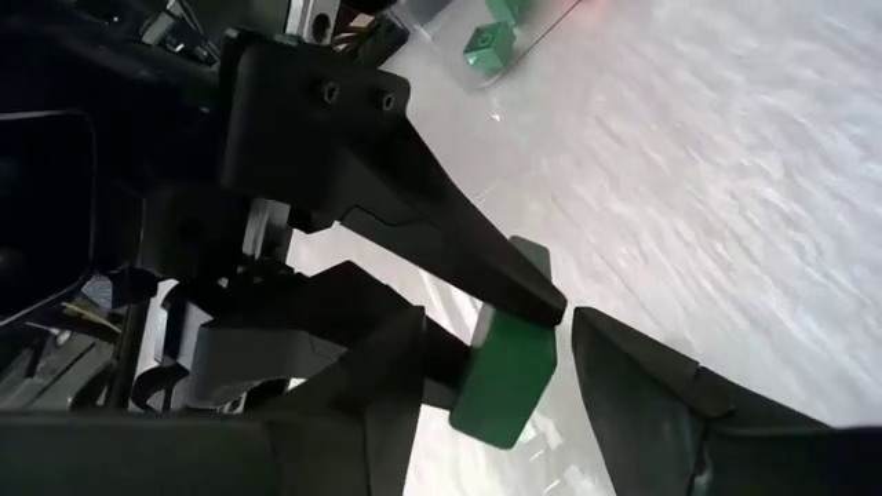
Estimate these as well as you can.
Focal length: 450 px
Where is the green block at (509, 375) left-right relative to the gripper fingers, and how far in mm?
right by 3 millimeters
